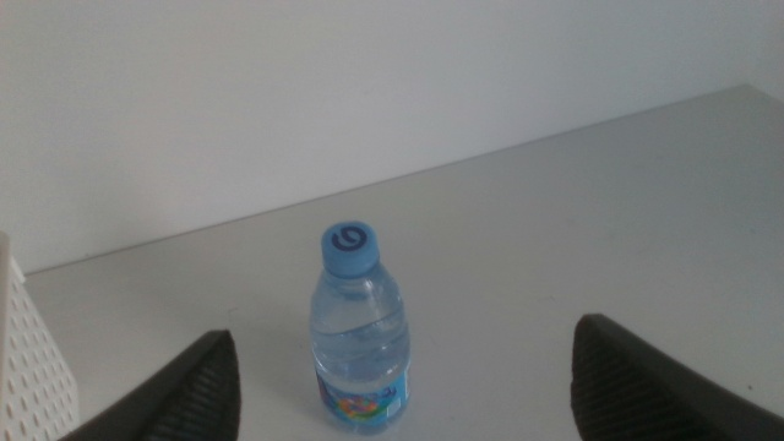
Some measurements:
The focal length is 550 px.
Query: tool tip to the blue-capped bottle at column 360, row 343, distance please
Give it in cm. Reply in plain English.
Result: From the fingertips, the distance to the blue-capped bottle at column 360, row 343 comes to 21.3cm.
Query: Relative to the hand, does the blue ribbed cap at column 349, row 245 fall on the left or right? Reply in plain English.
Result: To reach the blue ribbed cap at column 349, row 245, the hand has to go left.
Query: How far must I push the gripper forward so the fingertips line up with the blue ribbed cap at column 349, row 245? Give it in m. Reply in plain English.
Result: Along where the gripper points, the separation between its tips and the blue ribbed cap at column 349, row 245 is 0.174m.
